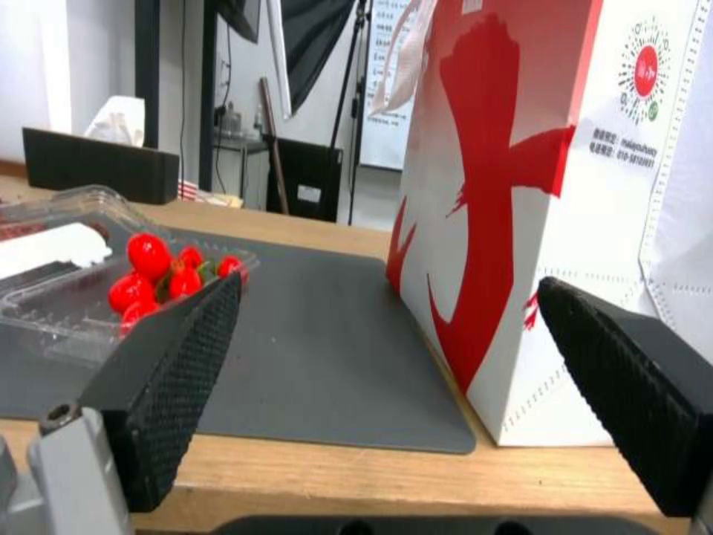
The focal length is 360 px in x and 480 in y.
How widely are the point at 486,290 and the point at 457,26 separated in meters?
0.185

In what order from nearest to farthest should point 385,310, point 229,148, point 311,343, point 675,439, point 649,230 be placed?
point 675,439
point 649,230
point 311,343
point 385,310
point 229,148

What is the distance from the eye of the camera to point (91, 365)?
250 mm

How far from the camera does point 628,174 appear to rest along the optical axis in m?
0.226

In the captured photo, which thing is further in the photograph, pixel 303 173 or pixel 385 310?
pixel 303 173

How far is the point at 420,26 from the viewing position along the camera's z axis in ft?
0.949

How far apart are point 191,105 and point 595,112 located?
4.398ft

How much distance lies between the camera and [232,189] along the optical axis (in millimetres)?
1800

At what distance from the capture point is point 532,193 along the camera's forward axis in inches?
8.99

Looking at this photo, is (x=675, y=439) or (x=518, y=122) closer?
(x=675, y=439)

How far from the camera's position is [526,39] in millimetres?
237

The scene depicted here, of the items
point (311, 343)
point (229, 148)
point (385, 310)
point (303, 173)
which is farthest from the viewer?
point (303, 173)

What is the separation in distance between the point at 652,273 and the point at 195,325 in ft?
0.934

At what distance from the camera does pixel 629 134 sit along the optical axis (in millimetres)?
220

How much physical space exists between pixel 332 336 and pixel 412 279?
113 millimetres

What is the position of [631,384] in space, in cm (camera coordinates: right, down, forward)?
(6.4, 2.1, 8.4)

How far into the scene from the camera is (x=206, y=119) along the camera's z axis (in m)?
1.358

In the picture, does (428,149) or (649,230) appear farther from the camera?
(428,149)

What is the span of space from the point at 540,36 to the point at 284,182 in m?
2.603

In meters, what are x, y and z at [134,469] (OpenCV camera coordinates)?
(-0.042, 0.029, 0.068)

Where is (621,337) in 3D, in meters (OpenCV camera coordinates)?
(0.065, 0.013, 0.088)

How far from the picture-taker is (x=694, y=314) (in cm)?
25.0

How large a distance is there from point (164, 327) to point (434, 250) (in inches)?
11.67
